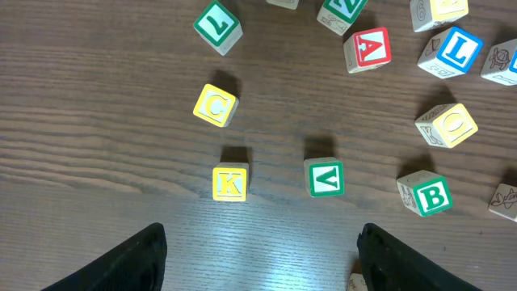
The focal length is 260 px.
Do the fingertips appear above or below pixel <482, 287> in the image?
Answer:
Above
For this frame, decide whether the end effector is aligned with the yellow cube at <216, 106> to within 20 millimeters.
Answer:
No
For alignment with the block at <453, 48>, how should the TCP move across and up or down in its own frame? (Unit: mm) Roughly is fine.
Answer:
Right 164 millimeters, then up 49 millimeters
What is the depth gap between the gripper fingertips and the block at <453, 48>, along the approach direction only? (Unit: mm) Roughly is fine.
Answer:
163 millimeters
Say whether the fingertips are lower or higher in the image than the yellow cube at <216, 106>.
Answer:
Lower
